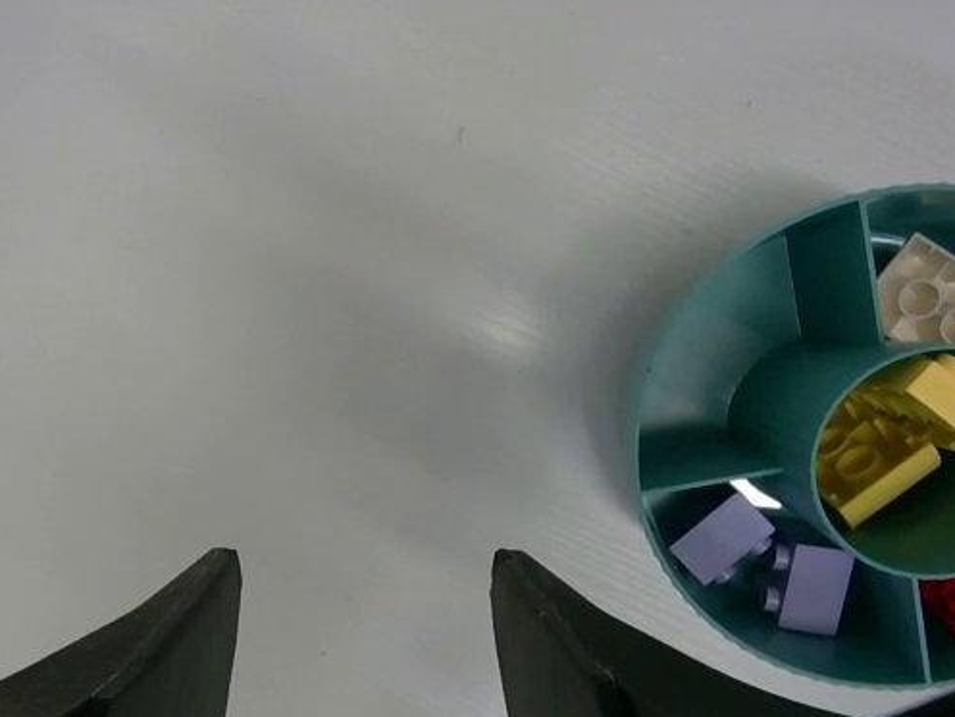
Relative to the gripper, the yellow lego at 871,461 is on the right.
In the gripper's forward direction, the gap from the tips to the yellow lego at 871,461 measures 72 millimetres.
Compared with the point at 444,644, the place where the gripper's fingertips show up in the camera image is higher.
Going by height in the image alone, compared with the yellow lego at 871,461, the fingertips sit lower.
